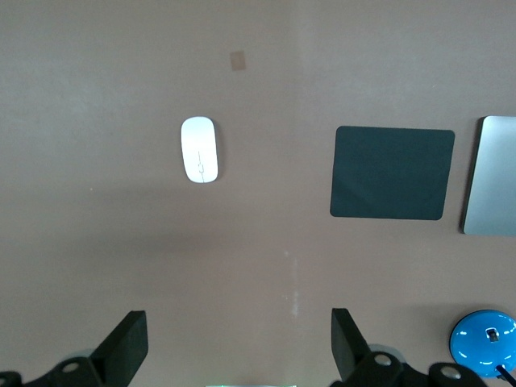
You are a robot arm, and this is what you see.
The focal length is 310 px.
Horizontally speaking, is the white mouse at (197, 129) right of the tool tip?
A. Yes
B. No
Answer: B. No
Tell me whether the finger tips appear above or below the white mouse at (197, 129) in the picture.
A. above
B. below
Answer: B. below
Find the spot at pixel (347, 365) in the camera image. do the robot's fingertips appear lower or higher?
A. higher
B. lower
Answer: A. higher
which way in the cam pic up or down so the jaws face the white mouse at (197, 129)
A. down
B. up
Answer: B. up
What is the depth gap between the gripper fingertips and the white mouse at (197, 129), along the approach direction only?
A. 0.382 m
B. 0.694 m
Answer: A. 0.382 m
